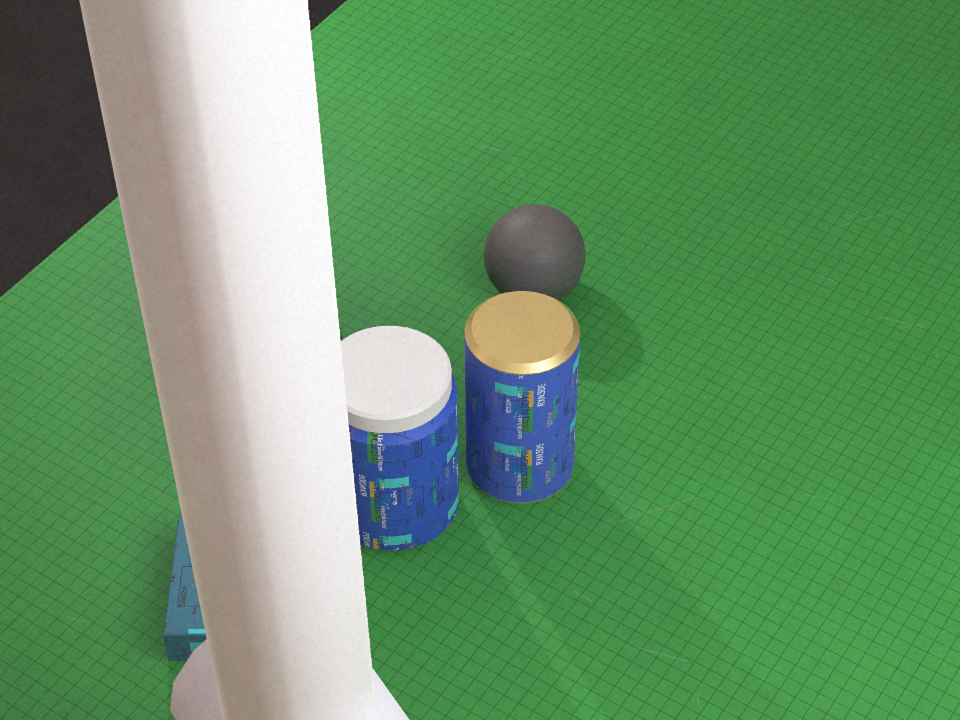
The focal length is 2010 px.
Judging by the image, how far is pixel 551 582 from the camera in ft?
3.837

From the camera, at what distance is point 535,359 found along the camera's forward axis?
1.124 meters

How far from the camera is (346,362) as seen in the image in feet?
3.697

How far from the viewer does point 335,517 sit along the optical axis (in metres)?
0.763

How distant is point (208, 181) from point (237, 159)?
0.46 inches

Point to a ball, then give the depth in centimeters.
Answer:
[535,251], 127.8 centimeters

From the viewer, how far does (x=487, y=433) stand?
1.169 metres

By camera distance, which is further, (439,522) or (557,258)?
(557,258)

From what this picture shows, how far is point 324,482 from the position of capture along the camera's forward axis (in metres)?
0.744

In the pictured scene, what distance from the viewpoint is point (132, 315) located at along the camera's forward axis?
132.1 centimetres

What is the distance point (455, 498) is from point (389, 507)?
52 millimetres

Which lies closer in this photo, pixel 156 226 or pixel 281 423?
pixel 156 226

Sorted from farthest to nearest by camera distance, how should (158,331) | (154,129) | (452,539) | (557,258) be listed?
1. (557,258)
2. (452,539)
3. (158,331)
4. (154,129)

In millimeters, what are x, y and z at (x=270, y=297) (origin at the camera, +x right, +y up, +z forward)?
(-69, 21, 661)

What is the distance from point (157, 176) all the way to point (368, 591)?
1.895 ft

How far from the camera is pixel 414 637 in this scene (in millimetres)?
1143

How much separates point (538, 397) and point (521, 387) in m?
0.014

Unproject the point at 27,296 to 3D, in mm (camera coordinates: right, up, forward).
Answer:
(-301, 42, 1334)
